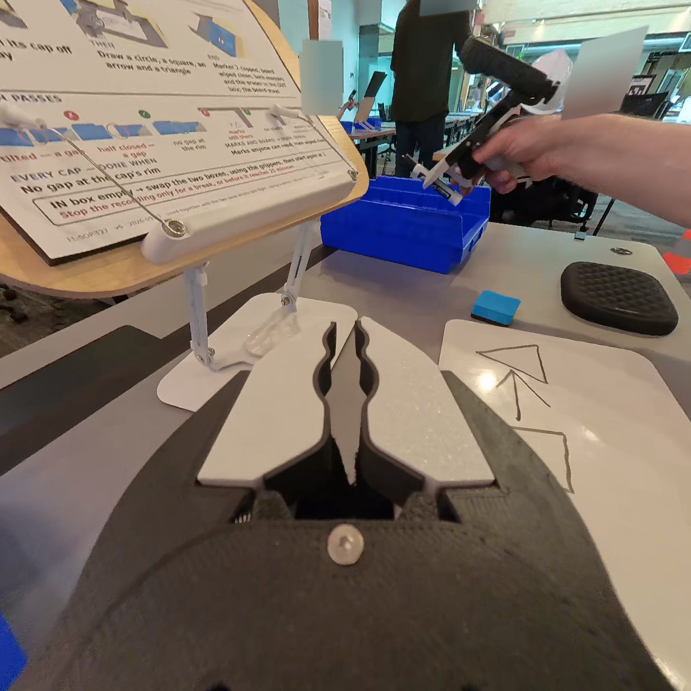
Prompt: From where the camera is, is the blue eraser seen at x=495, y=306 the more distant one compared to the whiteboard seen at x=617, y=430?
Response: Yes.

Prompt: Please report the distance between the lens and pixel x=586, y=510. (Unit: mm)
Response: Approx. 214 millimeters.

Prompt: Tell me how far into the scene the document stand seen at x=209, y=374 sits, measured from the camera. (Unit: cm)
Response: Approx. 32.0 centimeters.

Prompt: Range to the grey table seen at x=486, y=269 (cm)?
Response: Approx. 52.1 centimeters.

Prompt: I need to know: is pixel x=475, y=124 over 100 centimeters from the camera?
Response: No.

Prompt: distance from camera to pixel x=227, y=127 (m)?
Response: Approx. 0.235 meters.

